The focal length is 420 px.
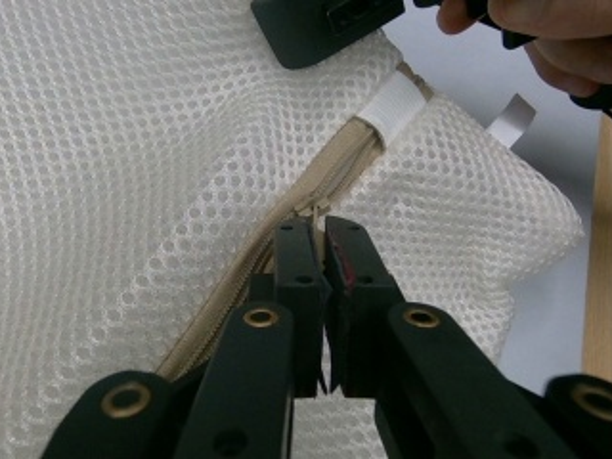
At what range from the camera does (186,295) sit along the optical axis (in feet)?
0.392

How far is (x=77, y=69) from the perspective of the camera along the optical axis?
5.80 inches

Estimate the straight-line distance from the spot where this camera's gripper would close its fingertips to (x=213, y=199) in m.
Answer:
0.033

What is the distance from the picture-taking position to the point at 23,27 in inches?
5.66

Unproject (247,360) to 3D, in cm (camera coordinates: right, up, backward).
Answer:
(-0.9, -1.9, -6.0)

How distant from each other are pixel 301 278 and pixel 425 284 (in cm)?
7.7

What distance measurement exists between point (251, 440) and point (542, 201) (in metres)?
0.149

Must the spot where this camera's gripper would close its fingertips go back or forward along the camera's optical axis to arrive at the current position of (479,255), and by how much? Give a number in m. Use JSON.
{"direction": "forward", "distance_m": 0.036}

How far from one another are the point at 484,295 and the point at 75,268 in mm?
137

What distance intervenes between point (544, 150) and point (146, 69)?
0.207 metres

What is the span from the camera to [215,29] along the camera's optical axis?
15.0 cm

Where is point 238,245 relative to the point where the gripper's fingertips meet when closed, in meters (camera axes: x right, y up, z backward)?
(-0.022, 0.003, -0.013)

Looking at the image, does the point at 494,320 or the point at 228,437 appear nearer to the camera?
the point at 228,437

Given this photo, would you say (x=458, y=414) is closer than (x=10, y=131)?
Yes

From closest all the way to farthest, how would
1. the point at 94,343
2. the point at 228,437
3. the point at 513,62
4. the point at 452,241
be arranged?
the point at 228,437
the point at 94,343
the point at 452,241
the point at 513,62

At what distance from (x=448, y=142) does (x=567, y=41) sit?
5.2 cm

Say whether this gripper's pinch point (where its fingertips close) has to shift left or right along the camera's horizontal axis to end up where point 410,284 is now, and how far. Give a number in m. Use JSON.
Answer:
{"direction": "right", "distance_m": 0.034}

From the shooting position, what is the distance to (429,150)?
0.151m

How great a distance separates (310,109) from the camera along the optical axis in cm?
14.9

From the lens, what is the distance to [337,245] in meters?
0.091

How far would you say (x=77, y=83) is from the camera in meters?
0.147

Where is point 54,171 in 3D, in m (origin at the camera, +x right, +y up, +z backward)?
(-0.088, 0.020, -0.138)

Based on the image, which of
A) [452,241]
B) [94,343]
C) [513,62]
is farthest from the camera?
[513,62]

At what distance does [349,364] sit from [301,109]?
0.099 meters

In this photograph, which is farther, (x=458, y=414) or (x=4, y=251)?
(x=4, y=251)

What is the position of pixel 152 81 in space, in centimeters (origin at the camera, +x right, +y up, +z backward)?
(-5.7, 5.5, -14.9)

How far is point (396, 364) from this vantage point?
66 millimetres
